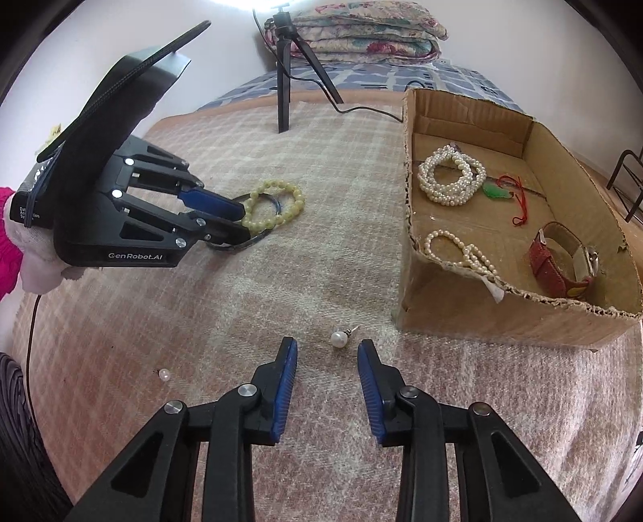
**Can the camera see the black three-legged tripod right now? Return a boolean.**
True

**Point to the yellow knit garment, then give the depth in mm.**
Not visible.

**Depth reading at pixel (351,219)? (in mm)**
Roughly 179mm.

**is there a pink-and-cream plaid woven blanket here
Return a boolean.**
True

